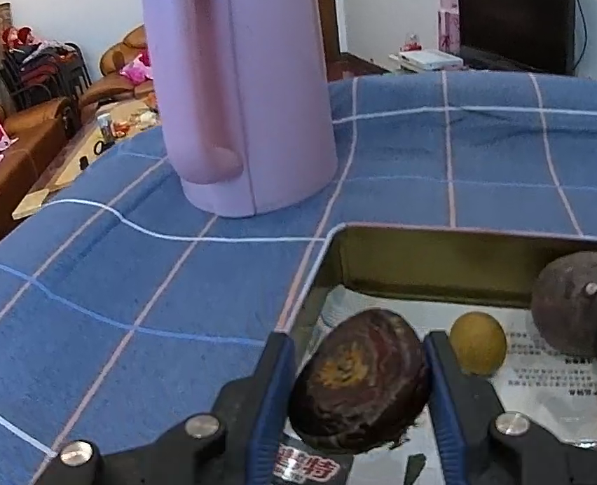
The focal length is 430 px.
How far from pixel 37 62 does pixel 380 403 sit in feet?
13.226

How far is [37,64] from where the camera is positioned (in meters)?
2.988

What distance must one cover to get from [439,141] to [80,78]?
3948 mm

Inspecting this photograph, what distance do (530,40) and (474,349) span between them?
1.745 metres

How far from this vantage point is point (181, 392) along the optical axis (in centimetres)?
19.4

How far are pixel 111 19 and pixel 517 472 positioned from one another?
4355 mm

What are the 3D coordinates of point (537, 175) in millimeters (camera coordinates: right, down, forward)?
(194, -55, 308)

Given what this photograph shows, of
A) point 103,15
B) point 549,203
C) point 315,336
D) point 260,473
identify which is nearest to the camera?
point 260,473

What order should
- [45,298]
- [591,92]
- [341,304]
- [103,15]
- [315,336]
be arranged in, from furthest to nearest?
[103,15]
[591,92]
[45,298]
[341,304]
[315,336]

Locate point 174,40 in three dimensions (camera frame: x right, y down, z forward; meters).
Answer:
(-0.070, -0.107, 0.205)

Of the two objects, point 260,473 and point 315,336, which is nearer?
point 260,473

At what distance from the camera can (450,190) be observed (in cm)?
30.9

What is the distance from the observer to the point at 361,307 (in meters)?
0.219

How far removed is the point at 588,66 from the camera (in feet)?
4.288

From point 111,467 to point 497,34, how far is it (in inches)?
79.80

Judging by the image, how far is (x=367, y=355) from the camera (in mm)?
103

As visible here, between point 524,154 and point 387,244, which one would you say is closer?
point 387,244

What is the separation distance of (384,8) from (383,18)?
3.31 inches

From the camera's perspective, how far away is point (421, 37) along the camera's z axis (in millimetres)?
2588

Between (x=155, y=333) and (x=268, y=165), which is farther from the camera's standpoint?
(x=268, y=165)

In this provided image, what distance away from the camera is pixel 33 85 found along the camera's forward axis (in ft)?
9.936

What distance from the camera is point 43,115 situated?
2.664 meters

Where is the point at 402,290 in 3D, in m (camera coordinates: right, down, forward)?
(0.055, 0.026, 0.223)
